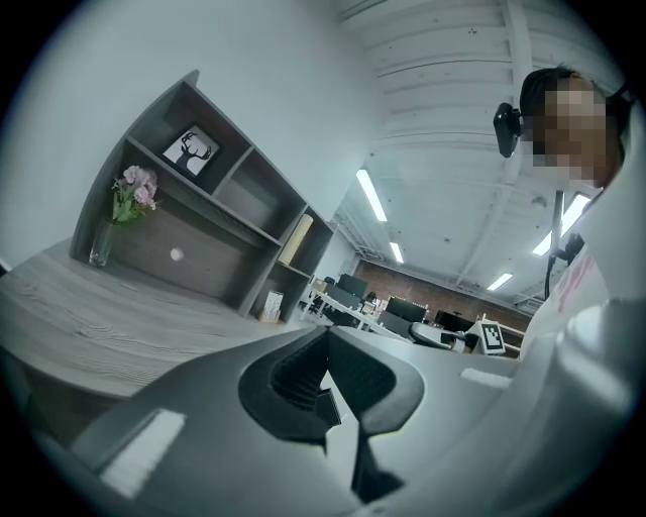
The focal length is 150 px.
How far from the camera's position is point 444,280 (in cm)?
406.8

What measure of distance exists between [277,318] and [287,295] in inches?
6.11

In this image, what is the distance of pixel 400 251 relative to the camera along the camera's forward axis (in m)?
3.748

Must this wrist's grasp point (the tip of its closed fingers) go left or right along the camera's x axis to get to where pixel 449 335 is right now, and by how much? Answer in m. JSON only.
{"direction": "right", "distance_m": 0.216}

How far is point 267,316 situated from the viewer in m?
0.643

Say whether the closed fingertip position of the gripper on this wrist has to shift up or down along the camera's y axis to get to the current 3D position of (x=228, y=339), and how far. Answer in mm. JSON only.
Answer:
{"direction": "down", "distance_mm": 203}

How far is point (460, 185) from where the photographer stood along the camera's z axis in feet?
5.107

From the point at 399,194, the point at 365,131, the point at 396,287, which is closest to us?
the point at 365,131

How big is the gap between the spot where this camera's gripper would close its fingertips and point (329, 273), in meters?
4.857

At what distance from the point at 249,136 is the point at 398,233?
3736 mm

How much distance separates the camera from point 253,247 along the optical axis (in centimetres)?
65.1

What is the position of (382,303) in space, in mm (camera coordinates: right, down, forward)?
(1905, 1692, 4821)

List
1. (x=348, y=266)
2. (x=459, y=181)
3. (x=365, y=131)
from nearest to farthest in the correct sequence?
(x=365, y=131) → (x=459, y=181) → (x=348, y=266)

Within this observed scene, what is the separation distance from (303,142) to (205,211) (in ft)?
1.870

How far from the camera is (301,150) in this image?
68.4 centimetres

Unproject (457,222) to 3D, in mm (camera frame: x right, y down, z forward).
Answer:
(2323, -540, 2156)

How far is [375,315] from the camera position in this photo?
2.521 m

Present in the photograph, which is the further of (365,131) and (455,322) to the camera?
(455,322)

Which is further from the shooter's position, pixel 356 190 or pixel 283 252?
pixel 356 190

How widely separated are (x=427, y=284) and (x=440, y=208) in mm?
3067

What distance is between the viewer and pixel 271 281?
76.8 centimetres

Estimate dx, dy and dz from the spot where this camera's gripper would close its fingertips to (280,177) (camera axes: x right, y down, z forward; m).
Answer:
(-0.178, -0.339, 0.413)

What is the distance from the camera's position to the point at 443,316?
3.419 metres

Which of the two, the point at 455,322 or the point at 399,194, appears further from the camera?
the point at 455,322

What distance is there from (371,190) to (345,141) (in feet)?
4.228

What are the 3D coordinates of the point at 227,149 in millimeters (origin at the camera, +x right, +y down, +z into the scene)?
(-359, -380, 438)

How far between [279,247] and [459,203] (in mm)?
2645
